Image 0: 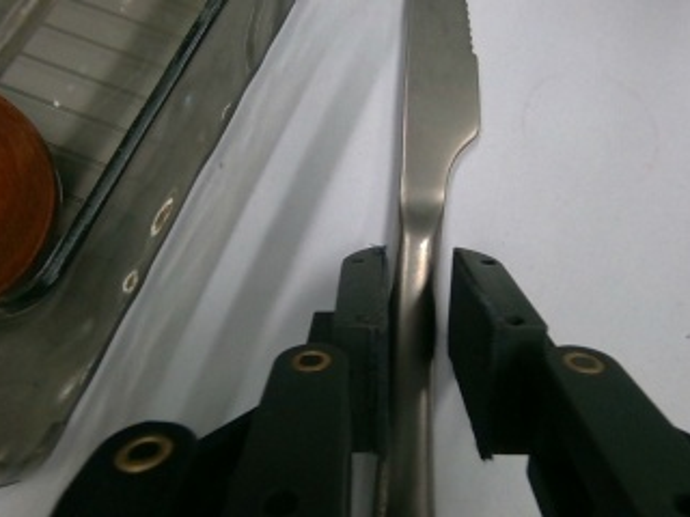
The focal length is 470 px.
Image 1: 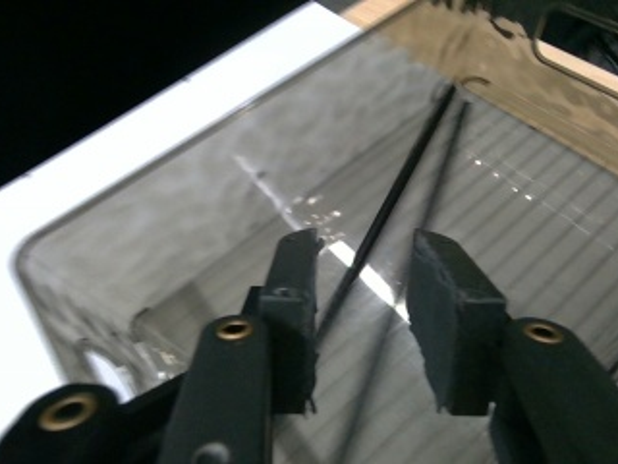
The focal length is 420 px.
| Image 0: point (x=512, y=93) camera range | 12.8 centimeters. |
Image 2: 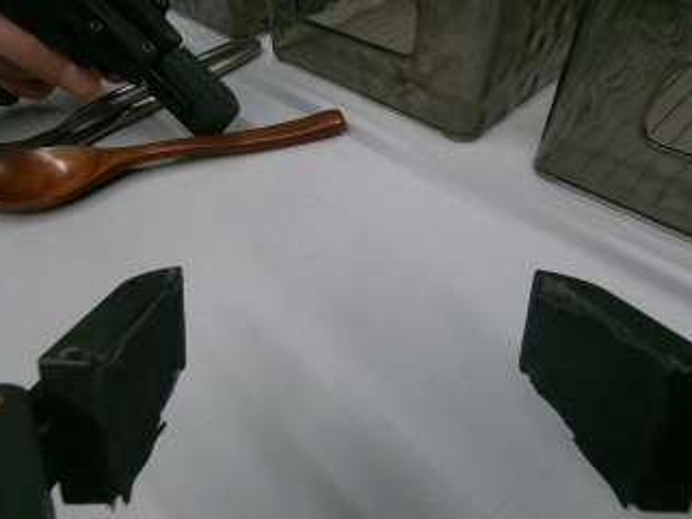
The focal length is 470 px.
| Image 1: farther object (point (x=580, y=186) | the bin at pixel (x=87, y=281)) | Point (x=580, y=186). |
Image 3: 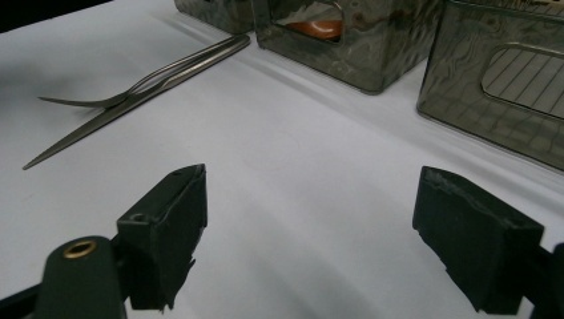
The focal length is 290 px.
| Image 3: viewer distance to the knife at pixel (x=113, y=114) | 24.5 centimeters. |
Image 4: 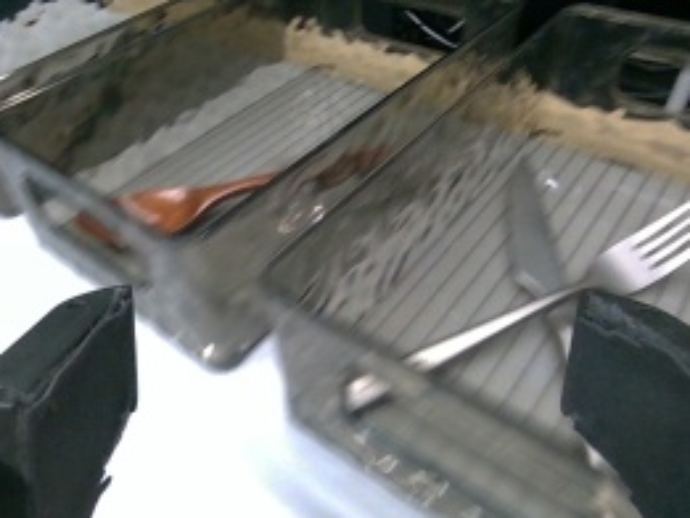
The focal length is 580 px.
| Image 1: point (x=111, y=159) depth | 27.9 centimeters. |
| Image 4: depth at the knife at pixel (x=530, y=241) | 29.4 centimeters. |
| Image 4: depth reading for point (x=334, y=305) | 23.5 centimeters. |
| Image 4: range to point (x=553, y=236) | 30.4 centimeters. |
